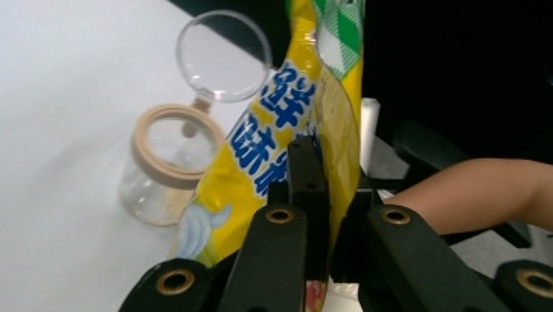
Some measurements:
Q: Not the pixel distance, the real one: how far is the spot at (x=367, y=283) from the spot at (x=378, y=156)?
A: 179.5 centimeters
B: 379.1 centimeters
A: A
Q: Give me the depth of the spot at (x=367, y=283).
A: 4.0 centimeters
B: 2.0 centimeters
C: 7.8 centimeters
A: C
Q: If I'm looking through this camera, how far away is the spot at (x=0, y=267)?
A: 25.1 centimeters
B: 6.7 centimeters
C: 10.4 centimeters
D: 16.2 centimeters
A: A
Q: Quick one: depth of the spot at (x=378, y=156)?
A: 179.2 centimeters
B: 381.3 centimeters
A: A
